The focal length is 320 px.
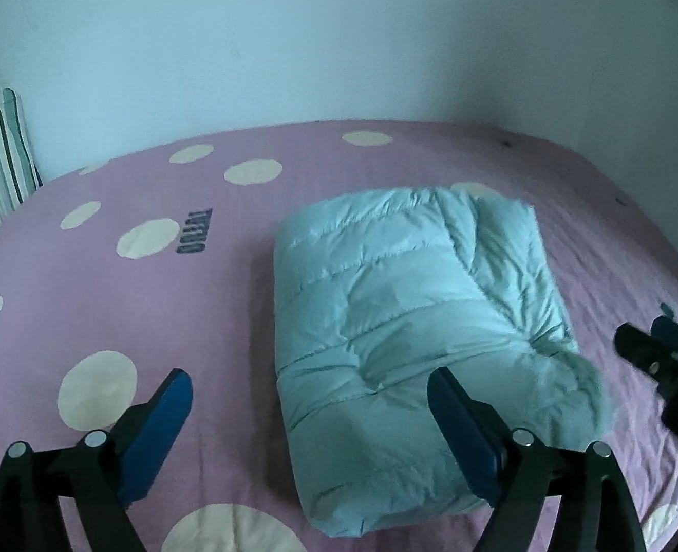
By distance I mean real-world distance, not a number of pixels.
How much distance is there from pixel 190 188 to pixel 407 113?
0.597 meters

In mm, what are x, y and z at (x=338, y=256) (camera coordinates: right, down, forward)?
(0, -15, 236)

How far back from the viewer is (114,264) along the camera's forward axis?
0.366m

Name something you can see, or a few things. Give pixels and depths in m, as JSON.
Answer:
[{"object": "pale wall", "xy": [312, 48], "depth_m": 0.638}]

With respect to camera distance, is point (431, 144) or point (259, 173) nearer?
point (259, 173)

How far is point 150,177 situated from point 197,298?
420mm

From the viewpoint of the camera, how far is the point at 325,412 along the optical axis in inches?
6.29

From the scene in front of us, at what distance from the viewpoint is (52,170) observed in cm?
68.8

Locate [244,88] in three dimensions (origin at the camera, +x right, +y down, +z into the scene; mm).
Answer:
(-229, -483, 685)

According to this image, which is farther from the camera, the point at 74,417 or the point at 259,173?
the point at 259,173

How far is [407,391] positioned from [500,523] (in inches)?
4.46

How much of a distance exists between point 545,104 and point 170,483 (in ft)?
3.976

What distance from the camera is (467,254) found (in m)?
0.236

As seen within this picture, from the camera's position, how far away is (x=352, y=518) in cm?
11.9

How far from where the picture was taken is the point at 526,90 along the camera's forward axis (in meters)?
0.725

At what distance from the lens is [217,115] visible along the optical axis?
2.362 ft

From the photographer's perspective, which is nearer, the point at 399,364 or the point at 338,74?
the point at 399,364

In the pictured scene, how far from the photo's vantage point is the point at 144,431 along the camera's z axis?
67 millimetres
